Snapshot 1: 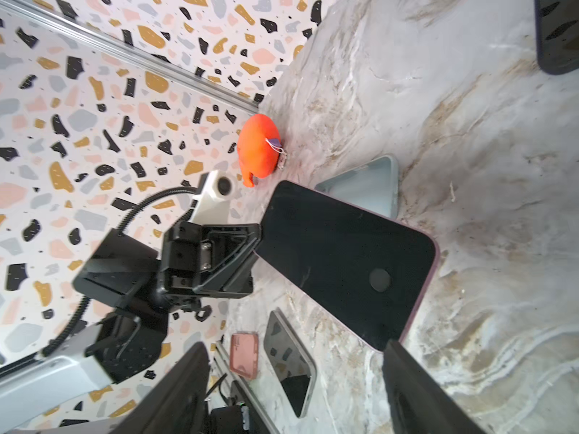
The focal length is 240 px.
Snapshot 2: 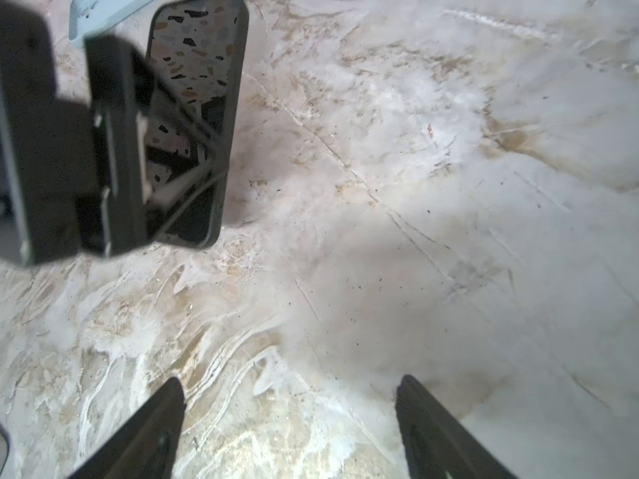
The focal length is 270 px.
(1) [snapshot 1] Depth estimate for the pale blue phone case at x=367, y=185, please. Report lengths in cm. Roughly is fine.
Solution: 29
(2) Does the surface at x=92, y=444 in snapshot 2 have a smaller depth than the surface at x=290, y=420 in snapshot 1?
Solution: yes
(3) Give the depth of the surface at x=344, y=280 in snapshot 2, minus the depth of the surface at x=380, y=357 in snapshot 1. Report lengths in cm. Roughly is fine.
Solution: -7
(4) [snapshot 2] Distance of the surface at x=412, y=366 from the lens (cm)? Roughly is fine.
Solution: 15
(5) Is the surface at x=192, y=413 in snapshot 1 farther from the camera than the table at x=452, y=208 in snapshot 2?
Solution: no
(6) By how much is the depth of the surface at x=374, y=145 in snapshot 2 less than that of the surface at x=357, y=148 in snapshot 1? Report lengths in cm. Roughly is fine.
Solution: 14
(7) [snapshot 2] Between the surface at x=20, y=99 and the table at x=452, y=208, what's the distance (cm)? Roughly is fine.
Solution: 18
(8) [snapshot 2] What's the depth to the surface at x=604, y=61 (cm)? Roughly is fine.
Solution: 16
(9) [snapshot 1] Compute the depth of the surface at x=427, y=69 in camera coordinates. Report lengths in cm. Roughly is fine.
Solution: 25
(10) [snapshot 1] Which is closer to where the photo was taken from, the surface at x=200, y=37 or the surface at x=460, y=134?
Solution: surface at x=460, y=134
